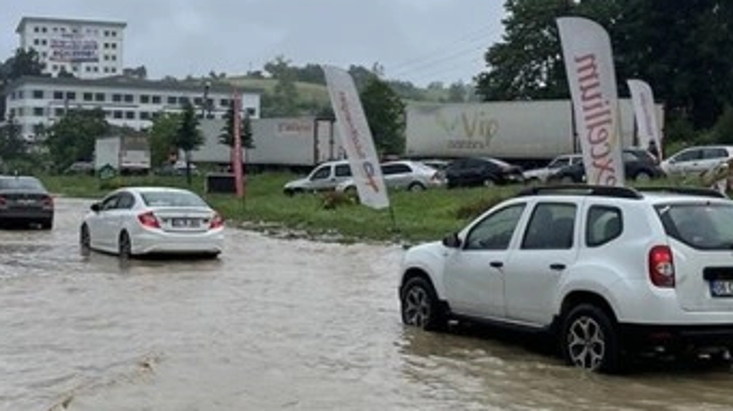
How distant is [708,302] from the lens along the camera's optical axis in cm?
981

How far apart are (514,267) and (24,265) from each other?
36.6ft

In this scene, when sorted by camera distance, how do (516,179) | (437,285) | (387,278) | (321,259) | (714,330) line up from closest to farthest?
(714,330) < (437,285) < (387,278) < (321,259) < (516,179)

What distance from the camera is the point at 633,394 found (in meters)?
9.28

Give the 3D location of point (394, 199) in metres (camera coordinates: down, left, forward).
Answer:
(-0.24, -1.00, 42.58)

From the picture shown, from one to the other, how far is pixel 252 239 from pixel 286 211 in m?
11.3

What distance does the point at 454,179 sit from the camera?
47121 mm

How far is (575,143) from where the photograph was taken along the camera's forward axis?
50534 millimetres

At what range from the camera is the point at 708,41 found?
70.8m

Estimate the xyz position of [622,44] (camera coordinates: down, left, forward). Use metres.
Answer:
(-10.44, -16.47, 75.96)

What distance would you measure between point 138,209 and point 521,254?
11.4 meters

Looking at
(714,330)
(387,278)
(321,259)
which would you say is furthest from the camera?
(321,259)

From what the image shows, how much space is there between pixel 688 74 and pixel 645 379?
65686 millimetres

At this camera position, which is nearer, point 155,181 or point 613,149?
point 613,149

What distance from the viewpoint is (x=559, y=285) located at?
411 inches

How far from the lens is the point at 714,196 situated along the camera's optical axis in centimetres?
1045

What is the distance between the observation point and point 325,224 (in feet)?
109

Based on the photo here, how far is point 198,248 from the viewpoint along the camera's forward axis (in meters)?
20.9

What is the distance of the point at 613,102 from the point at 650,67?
56.9 m

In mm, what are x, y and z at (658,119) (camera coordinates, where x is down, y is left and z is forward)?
(-3134, -10575, 42808)

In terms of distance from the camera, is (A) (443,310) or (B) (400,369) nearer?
(B) (400,369)

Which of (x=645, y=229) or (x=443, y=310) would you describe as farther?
(x=443, y=310)

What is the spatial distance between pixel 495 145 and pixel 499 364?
4281cm
